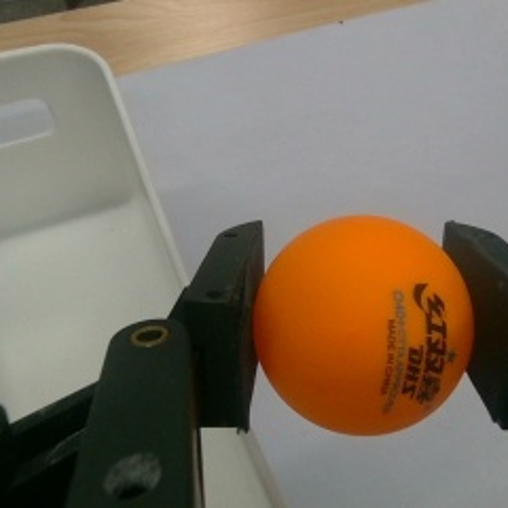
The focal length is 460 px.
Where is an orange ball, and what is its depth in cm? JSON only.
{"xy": [360, 322], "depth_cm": 7.9}
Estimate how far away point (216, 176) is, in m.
0.279
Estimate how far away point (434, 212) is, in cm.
28.3
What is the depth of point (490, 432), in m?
0.227
